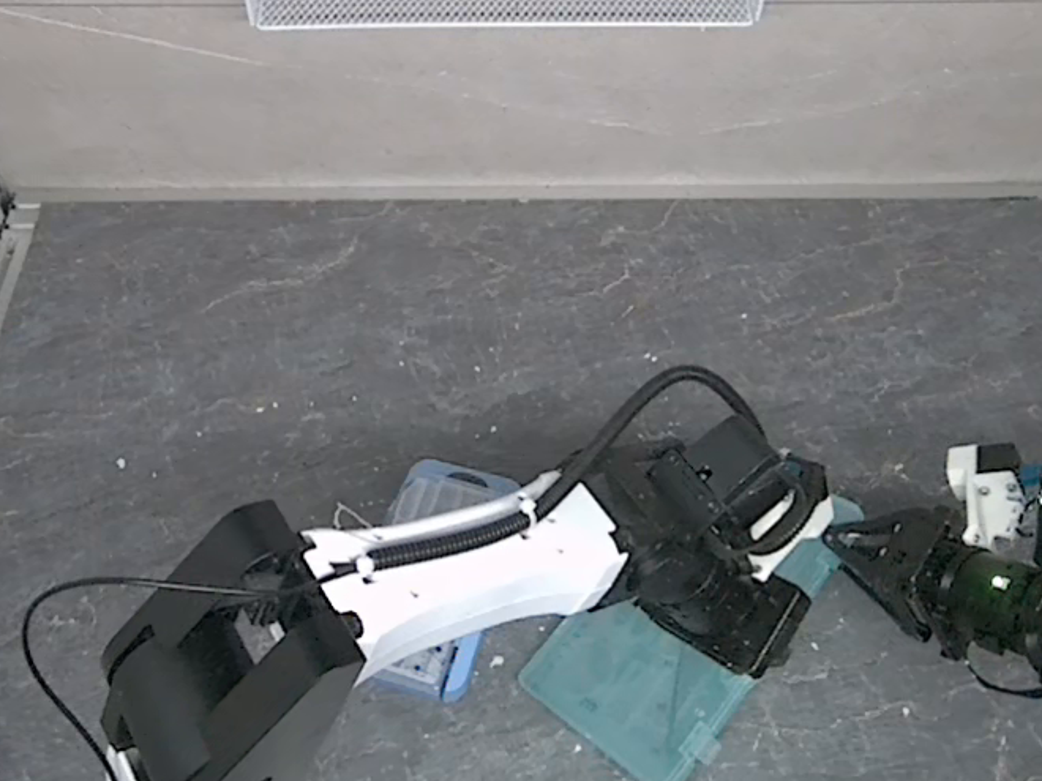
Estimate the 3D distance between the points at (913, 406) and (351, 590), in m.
0.721
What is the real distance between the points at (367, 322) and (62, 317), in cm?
30.1
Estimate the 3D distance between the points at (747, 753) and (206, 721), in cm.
51.3
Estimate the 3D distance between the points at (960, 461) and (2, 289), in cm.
91.8
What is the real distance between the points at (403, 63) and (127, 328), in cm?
37.8
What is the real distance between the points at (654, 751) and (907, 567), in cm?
21.7
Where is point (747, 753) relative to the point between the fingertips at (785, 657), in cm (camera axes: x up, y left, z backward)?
-8.5, 1.8, -4.1
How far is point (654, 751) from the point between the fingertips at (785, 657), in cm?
11.6
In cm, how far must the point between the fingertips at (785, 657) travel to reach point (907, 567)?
12.5
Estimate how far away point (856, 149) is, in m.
1.230
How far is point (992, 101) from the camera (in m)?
1.181
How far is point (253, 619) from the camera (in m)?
0.548
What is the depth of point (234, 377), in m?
1.091
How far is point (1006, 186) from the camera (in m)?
1.265
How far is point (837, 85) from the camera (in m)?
1.162
